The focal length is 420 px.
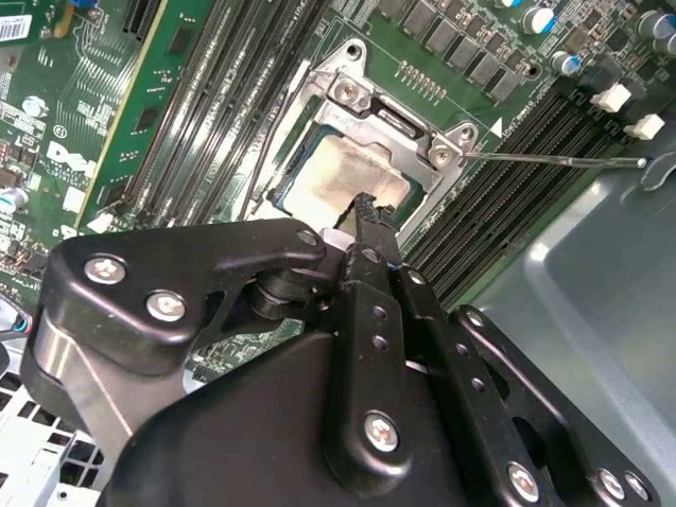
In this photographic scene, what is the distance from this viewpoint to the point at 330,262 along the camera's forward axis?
11.9 cm

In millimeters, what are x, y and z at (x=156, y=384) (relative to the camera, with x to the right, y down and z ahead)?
(-29, 21, 67)

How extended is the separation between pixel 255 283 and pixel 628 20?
162 millimetres

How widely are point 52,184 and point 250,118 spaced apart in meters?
0.092

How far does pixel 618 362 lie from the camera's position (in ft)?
0.475

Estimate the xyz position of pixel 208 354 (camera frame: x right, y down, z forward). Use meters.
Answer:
(-0.072, 0.057, 0.235)

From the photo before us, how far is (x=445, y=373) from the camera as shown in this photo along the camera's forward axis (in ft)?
0.280

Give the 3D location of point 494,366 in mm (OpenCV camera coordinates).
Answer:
(39, 29, 106)

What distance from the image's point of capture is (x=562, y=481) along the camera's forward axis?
3.31 inches

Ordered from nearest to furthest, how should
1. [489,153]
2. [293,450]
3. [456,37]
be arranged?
[293,450]
[456,37]
[489,153]

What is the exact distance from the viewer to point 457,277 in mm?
209

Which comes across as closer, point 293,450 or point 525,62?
point 293,450

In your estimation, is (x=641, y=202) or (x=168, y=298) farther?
(x=641, y=202)

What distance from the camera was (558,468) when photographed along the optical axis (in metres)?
0.087

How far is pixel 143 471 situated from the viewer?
49 mm

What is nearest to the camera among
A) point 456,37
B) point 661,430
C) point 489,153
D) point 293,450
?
point 293,450

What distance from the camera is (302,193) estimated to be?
176mm

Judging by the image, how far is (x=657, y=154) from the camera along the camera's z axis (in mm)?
165

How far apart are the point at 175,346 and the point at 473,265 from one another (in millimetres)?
167

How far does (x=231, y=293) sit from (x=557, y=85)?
14.7 cm

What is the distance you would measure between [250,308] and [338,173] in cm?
8.2

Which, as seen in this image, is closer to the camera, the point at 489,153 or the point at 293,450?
the point at 293,450

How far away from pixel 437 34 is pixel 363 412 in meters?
0.133
